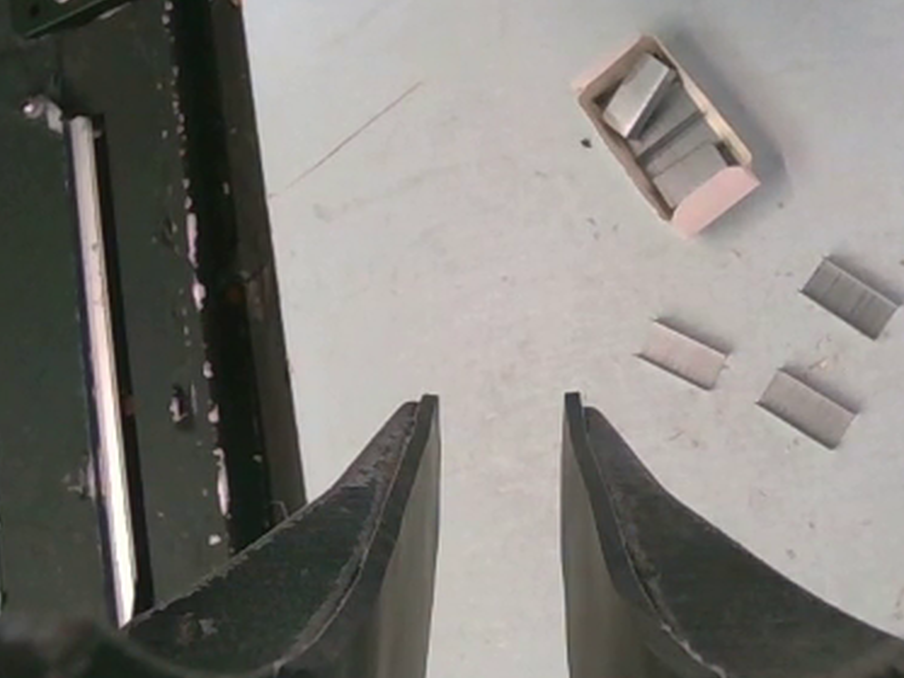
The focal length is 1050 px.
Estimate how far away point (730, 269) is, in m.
0.328
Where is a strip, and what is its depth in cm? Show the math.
Position in the image: (796, 403)
Opposite edges: (770, 387), (844, 432)
Size in pixels = sqrt((844 - 770)^2 + (432 - 387)^2) = 87 px
Real size ≈ 2.5 cm
Depth = focal length * real size / size in pixels = 1050 * 2.5 / 87 = 30.2 cm
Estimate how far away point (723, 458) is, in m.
0.322
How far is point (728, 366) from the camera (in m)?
0.325
